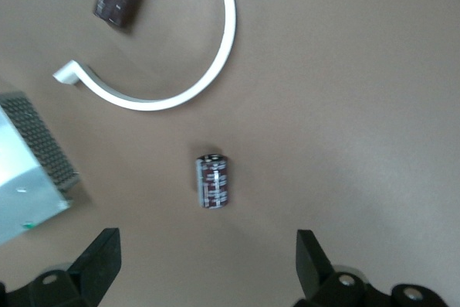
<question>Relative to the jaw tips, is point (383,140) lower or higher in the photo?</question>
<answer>higher</answer>
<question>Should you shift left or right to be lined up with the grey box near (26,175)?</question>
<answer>left</answer>
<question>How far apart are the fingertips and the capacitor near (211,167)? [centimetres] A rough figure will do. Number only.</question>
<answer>12</answer>
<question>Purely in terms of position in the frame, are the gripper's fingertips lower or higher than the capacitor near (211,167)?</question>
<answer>lower</answer>
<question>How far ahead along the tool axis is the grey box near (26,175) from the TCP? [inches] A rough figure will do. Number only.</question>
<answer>5</answer>
